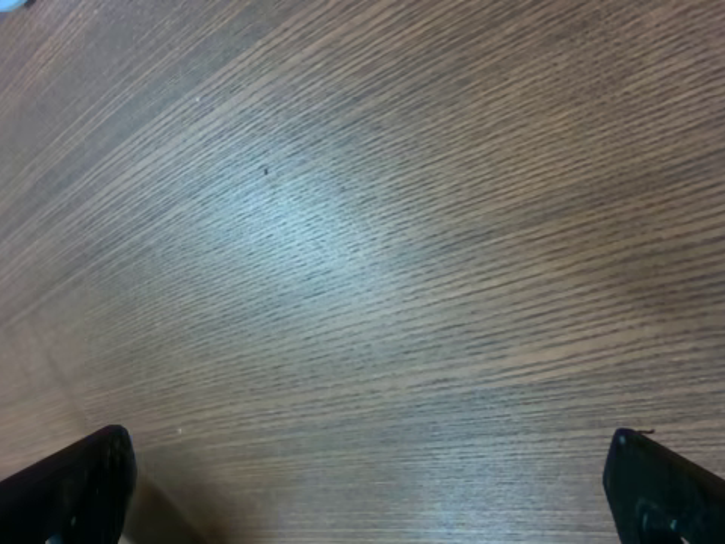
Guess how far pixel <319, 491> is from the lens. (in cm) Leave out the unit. 22.9
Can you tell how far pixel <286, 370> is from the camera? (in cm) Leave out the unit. 22.1
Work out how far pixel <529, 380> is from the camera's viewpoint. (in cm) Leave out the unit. 16.9
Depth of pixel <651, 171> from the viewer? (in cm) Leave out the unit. 13.9
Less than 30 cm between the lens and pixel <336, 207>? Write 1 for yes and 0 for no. 1
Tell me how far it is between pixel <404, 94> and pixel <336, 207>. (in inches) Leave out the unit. 1.9
